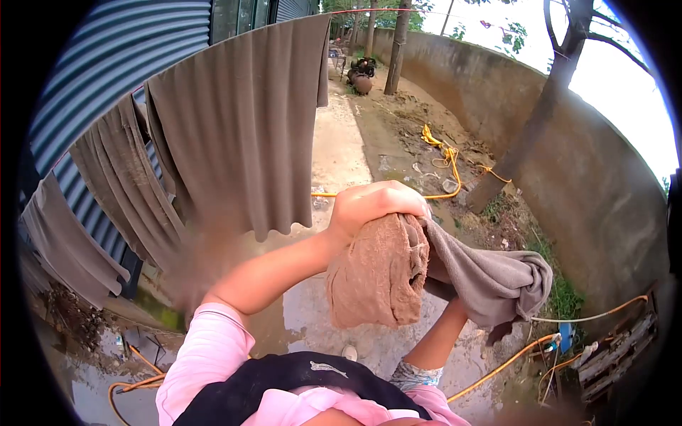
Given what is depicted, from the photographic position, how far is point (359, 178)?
7.654 ft

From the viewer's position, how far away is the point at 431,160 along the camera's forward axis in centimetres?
278.3

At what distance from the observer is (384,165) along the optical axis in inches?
105.46

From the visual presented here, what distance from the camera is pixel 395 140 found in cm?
300.6

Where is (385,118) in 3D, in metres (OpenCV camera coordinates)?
(0.590, -1.809, 3.457)

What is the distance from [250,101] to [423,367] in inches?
25.86

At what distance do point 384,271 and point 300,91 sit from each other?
437 mm

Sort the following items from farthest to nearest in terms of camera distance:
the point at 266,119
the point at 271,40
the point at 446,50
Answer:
the point at 446,50, the point at 266,119, the point at 271,40

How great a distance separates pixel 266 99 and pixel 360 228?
1.276ft

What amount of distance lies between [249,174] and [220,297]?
0.353m

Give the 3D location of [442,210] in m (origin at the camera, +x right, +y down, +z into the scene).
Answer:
(1.038, -0.141, 2.345)

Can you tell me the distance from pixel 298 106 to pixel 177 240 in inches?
20.95

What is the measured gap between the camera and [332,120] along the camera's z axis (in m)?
3.052

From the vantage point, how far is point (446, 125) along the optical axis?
3.820 m

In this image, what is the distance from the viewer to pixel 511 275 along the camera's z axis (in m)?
0.224

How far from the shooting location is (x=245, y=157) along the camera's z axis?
0.474 m

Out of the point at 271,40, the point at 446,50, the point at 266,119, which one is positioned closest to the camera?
the point at 271,40

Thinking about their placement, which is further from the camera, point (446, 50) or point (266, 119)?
point (446, 50)

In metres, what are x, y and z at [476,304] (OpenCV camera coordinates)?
(0.163, 0.107, 0.238)

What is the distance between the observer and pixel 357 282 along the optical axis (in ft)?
0.559

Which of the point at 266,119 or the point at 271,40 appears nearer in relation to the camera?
the point at 271,40

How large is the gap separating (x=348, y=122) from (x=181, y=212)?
9.856 ft
